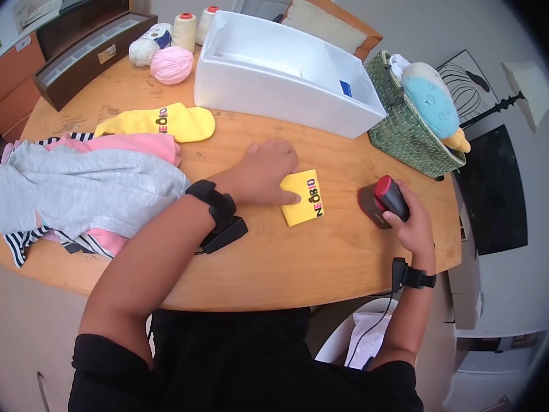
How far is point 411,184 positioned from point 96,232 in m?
0.757

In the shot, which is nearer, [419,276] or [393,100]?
[419,276]

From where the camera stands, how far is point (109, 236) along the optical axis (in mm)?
190

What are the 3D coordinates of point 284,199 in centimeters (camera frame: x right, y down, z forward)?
(1.6, -1.0, 32.8)

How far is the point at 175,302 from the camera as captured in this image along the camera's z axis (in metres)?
0.261

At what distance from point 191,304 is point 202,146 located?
25.4 centimetres

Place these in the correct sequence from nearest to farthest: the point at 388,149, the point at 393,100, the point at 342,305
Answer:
the point at 393,100 < the point at 388,149 < the point at 342,305

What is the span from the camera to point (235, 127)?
36.3 centimetres

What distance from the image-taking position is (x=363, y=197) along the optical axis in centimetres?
44.3

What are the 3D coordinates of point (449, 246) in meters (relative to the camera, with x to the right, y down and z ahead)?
(0.692, 0.154, 0.607)

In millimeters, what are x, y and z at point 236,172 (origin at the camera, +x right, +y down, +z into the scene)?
(-47, -43, 261)

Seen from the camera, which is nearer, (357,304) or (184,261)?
(184,261)

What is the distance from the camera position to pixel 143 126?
27.5cm

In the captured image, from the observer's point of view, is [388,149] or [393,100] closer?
[393,100]

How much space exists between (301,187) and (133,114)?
12.47 inches

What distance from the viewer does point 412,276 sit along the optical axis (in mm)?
329

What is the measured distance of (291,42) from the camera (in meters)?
0.393

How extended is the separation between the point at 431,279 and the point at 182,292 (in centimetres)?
43.2

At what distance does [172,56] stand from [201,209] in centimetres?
28.3

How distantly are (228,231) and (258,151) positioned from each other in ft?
0.461

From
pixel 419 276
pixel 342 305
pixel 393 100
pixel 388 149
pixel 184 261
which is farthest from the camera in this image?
pixel 342 305

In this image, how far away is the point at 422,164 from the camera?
534mm

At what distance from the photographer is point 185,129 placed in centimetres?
31.5
